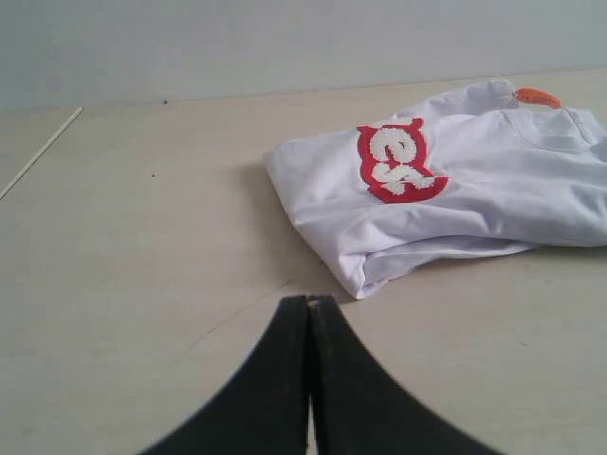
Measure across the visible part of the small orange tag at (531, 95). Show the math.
Actual size ≈ 4.8 cm
Opposite edges: (516, 93), (560, 101)
Size in the image = √((560 − 516)² + (101 − 93)²) = 45 px
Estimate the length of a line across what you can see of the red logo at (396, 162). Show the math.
Actual size ≈ 6.8 cm
Opposite edges: (361, 170), (426, 156)
Size in the image = √((426 − 361)² + (170 − 156)²) = 66 px
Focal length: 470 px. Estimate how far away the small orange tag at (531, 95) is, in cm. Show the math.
Depth = focal length × actual size / size in the image = 470 × 4.8 / 45 = 50.1 cm
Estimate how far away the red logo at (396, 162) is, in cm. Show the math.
Depth = focal length × actual size / size in the image = 470 × 6.8 / 66 = 48.4 cm
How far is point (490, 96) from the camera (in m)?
0.513
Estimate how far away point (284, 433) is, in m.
0.062
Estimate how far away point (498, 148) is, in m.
0.462
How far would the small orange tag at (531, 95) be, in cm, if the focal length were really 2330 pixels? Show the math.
Depth = focal length × actual size / size in the image = 2330 × 4.8 / 45 = 248.5 cm
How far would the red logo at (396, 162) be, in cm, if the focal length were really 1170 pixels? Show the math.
Depth = focal length × actual size / size in the image = 1170 × 6.8 / 66 = 120.5 cm
